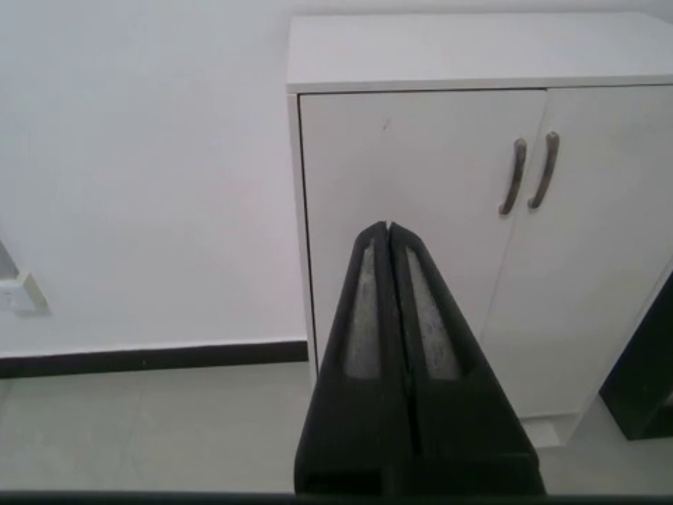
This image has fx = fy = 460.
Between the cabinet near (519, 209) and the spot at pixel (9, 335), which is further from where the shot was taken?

The spot at pixel (9, 335).

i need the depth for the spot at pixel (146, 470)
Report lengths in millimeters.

About 926 millimeters from the camera.

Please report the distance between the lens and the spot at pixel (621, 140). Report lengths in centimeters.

It's about 48 centimeters away.

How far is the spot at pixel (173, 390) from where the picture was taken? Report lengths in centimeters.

Roughly 104 centimeters.

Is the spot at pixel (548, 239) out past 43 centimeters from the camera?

yes

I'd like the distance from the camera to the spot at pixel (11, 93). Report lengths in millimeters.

I'd say 678 millimeters.

